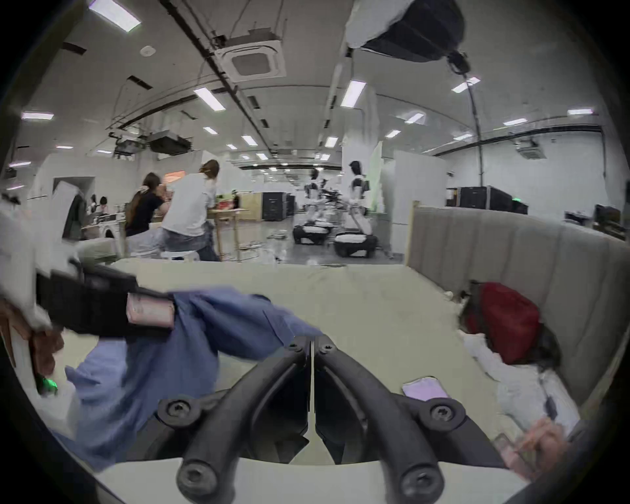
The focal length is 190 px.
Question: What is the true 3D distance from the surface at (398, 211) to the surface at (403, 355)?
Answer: 2.80m

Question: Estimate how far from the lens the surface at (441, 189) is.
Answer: 2.53m

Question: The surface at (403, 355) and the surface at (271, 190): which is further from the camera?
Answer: the surface at (271, 190)

